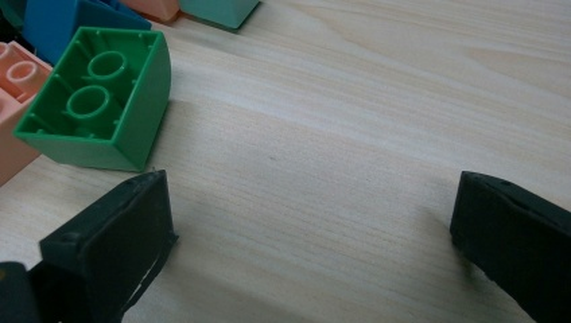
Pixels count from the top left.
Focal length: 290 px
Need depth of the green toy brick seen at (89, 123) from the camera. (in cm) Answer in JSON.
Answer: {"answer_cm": 9.4}
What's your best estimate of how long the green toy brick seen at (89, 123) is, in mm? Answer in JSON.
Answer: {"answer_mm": 52}
